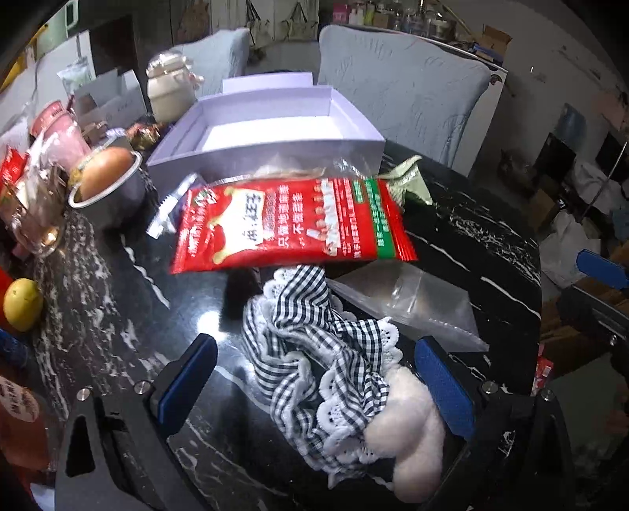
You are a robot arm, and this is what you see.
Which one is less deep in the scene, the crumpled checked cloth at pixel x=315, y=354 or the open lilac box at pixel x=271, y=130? The crumpled checked cloth.
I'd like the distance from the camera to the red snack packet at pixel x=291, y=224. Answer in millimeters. 122 mm.
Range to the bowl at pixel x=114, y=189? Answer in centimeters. 15.7 cm.
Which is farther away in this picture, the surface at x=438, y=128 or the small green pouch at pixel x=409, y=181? The surface at x=438, y=128.
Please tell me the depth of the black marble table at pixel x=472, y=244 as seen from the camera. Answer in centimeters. 20.2 cm.
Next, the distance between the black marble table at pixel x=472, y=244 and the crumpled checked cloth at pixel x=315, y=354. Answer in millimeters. 199 mm.
